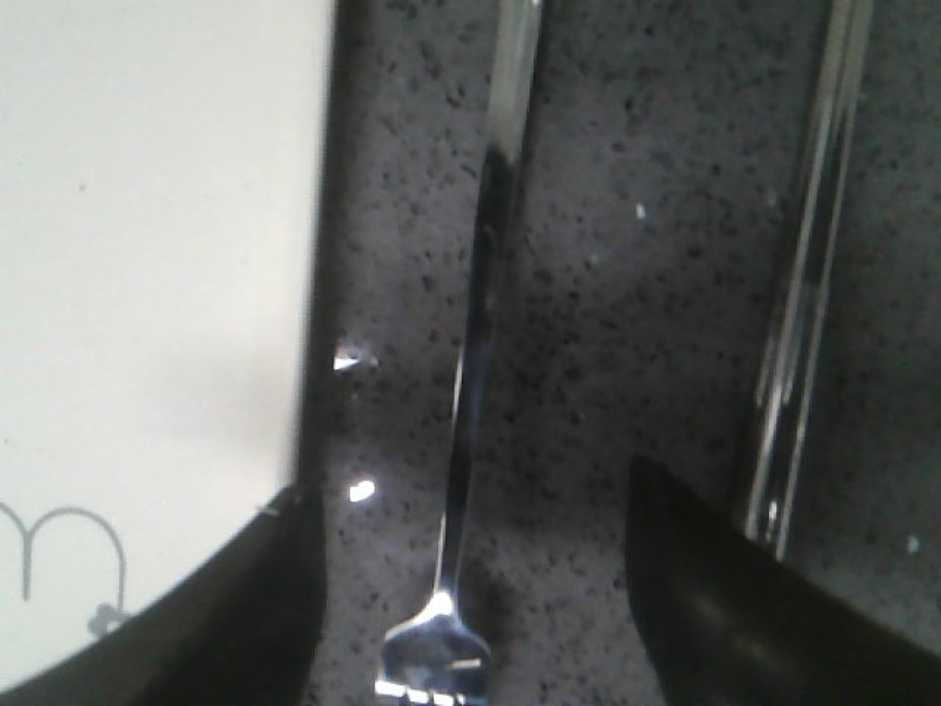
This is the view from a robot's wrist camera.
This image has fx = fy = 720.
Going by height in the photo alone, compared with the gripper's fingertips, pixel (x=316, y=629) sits lower.
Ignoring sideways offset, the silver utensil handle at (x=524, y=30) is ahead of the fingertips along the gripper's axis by 6.0 centimetres.
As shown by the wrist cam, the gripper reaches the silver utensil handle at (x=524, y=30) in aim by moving up.
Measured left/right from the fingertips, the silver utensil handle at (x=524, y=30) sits 0.8 centimetres to the right.
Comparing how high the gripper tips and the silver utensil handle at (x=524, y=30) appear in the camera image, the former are lower.
